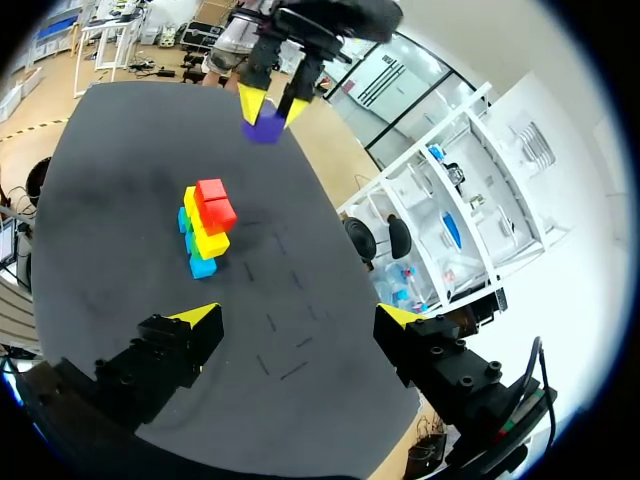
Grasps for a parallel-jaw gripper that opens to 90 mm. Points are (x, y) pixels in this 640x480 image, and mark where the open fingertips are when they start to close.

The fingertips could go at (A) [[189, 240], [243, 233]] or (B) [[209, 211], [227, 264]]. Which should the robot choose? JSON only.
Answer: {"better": "A", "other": "finger_hits_object"}

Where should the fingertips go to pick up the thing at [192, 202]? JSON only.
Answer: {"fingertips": [[182, 193], [234, 233]]}

